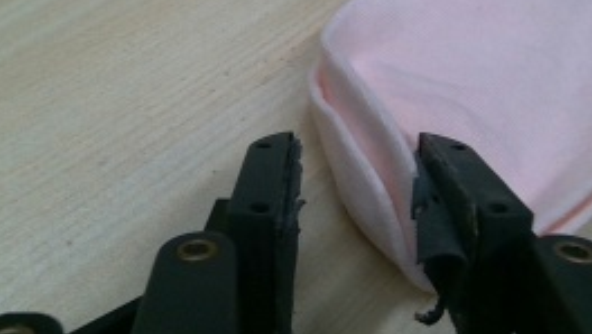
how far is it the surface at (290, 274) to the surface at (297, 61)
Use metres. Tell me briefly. Straight line: 0.068 metres.
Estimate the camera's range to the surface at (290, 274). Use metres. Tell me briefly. It's roughly 0.085 metres from the lens.
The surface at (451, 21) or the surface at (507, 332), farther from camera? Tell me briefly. My answer is the surface at (451, 21).
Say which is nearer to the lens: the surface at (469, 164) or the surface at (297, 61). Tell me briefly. Closer: the surface at (469, 164)
